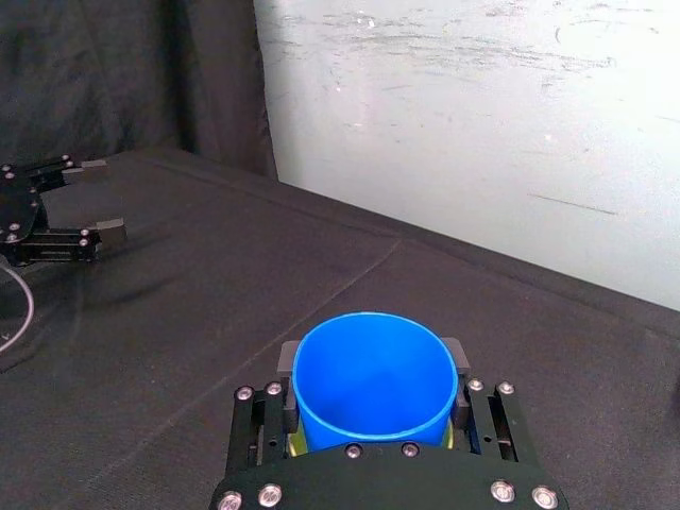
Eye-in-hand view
Between the point at (332, 281) and the point at (369, 85), the greater distance from the camera belongs to the point at (369, 85).
The vector from the point at (369, 85) to the blue cup at (373, 373) has a length of 671 mm.
From the point at (332, 281) to the point at (247, 410) it is 243 mm.
